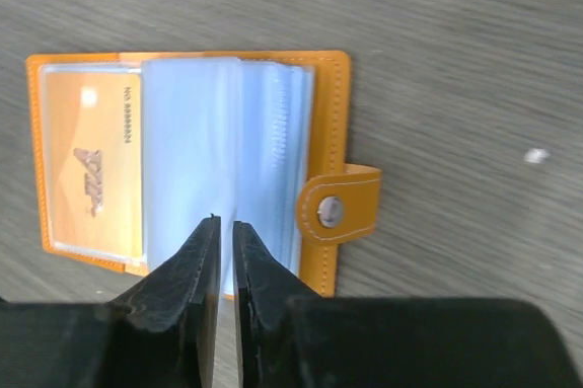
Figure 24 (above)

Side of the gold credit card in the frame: left.
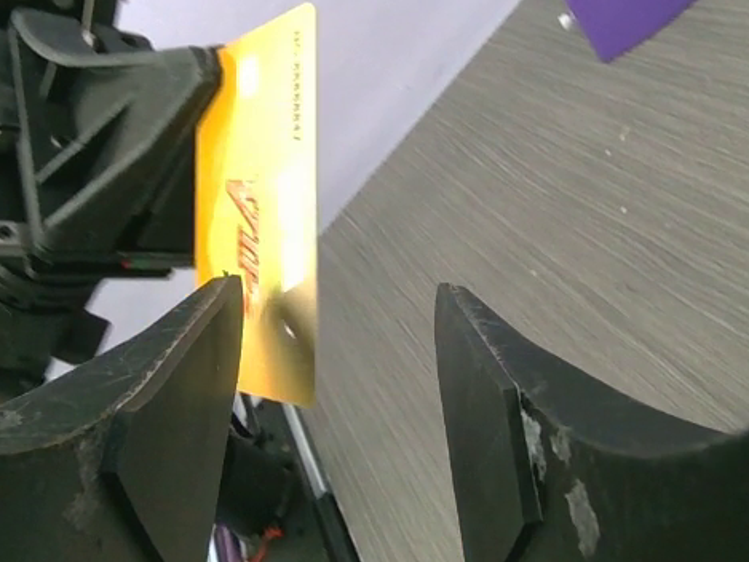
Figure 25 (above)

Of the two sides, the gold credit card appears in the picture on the left.
